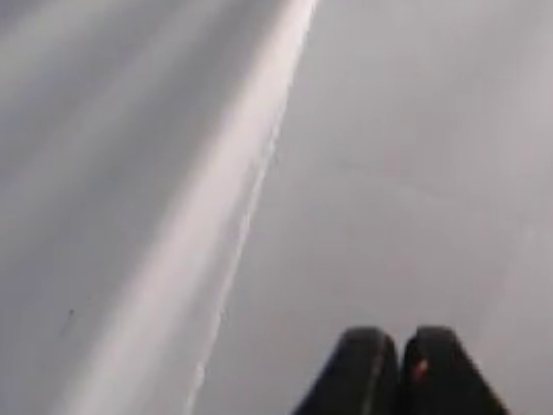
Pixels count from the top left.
Estimate the distance from the camera to the spot at pixel 384,106.
The depth is 0.758 metres.
Camera-to-spot at pixel 382,364 range?
The spot at pixel 382,364 sits about 0.105 metres away.
What's the range from the camera to the spot at pixel 23,172?
Roughly 0.747 metres from the viewpoint.
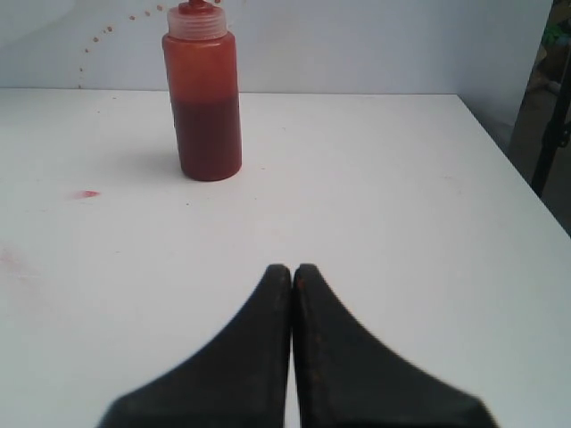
Estimate the distance from the camera to the spot at pixel 426,72.
The depth is 0.673 metres.
Camera-to-spot at pixel 385,232 range?
The spot at pixel 385,232 sits about 0.416 metres away.
What's the range from the camera to the spot at pixel 336,205?
Roughly 0.451 metres from the viewpoint.
